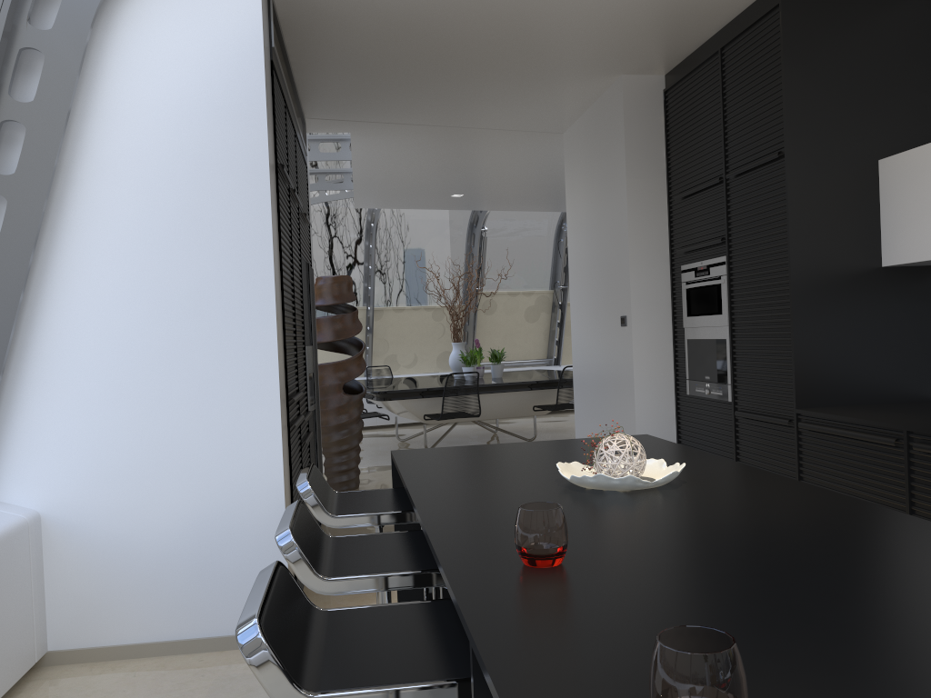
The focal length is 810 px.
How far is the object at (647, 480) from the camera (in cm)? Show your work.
Edge pixels: (557, 470), (685, 465)
Real size: about 34.9 cm
Size in pixels = sqrt((685 - 557)^2 + (470 - 465)^2) = 128 px
Distance = focal length * real size / size in pixels = 810 * 34.9 / 128 = 220.9 cm
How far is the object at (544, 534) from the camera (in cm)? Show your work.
Edge pixels: (541, 502), (541, 567)
Real size: about 11.9 cm
Size in pixels = 567 - 502 = 65 px
Distance = focal length * real size / size in pixels = 810 * 11.9 / 65 = 148.3 cm
